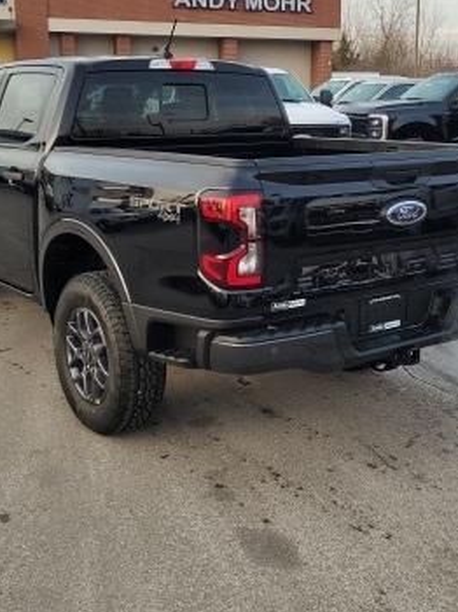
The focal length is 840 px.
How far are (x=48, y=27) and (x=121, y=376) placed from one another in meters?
39.7

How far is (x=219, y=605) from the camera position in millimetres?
2926

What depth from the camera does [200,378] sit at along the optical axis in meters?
5.08

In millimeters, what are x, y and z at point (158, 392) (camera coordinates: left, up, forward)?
(343, -418, 4093)

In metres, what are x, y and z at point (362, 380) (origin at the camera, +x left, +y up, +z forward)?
(-0.80, -0.44, 5.01)

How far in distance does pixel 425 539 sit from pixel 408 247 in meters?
1.31

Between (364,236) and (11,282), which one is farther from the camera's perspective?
(11,282)

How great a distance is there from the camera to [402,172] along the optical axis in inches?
148

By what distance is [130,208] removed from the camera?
3729 millimetres

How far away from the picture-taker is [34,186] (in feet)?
14.9

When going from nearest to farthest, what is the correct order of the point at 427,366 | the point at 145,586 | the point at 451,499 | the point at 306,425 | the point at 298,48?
the point at 145,586 < the point at 451,499 < the point at 306,425 < the point at 427,366 < the point at 298,48

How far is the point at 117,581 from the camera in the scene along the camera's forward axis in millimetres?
3073

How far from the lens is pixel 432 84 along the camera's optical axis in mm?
14891

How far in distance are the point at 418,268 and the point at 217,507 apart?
1436 mm

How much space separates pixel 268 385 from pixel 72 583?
6.92 ft

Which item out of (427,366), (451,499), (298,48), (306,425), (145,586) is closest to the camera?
(145,586)

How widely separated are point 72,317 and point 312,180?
60.7 inches

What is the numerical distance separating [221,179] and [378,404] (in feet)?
6.32

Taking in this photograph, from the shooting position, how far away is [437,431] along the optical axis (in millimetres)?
4297

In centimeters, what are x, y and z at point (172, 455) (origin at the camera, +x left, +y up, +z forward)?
(27, -72, 407)

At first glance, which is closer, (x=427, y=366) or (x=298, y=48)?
(x=427, y=366)

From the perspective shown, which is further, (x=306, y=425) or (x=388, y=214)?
(x=306, y=425)

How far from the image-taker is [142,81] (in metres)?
4.83
